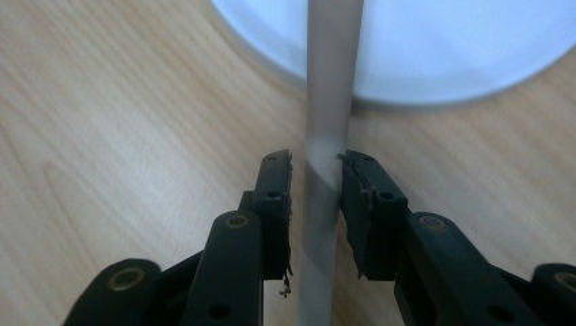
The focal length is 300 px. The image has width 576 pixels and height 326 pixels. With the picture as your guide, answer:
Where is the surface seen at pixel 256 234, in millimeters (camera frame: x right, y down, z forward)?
(-7, 16, 67)

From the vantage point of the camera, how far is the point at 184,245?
5.10 inches

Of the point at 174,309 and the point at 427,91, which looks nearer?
the point at 174,309

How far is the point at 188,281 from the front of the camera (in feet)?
0.21

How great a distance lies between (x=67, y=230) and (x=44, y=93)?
0.07 meters

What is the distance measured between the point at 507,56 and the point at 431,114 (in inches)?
1.52

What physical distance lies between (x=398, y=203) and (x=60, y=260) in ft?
0.47

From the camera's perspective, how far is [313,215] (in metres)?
0.10

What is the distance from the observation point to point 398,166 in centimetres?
13.2

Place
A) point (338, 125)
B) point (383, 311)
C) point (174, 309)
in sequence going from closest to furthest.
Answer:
point (174, 309)
point (338, 125)
point (383, 311)

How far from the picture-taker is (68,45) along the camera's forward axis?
0.472 feet

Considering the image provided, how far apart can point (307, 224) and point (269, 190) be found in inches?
0.98

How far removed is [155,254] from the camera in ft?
0.42

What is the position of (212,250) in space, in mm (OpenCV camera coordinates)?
(-16, 18, 61)

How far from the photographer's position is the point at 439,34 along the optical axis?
130 millimetres

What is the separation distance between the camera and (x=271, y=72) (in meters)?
0.14

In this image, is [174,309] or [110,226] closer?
[174,309]

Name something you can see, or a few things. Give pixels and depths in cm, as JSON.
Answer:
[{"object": "grey utensil handle", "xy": [329, 102], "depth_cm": 9.3}]
